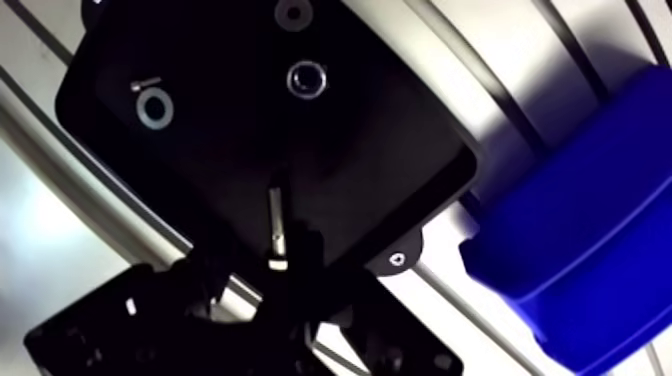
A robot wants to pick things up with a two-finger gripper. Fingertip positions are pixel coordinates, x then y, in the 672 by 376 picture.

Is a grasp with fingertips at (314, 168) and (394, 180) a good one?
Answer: No

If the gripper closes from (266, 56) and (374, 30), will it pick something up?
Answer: No

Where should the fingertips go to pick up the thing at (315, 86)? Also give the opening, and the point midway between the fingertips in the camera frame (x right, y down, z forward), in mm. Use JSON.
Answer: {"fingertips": [[273, 55], [343, 99]], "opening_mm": 39, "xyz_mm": [-11, -57, 173]}

